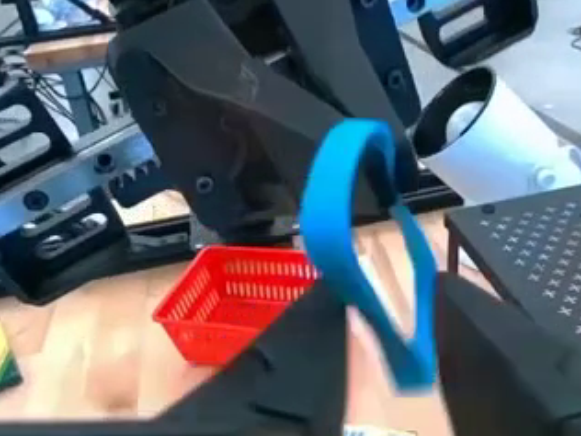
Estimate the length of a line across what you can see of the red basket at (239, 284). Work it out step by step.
Actual size ≈ 12.7 cm
Edges: (175, 345), (276, 249)
Size in pixels = √((276 - 175)² + (345 - 249)²) = 139 px
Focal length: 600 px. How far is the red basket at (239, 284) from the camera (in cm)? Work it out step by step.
Distance from the camera = focal length · actual size / size in pixels = 600 · 12.7 / 139 = 54.8 cm
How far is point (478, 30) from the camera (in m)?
0.202
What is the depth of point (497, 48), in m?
0.199
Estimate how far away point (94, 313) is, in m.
0.596
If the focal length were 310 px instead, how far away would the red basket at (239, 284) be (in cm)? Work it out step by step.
Distance from the camera = focal length · actual size / size in pixels = 310 · 12.7 / 139 = 28.3 cm
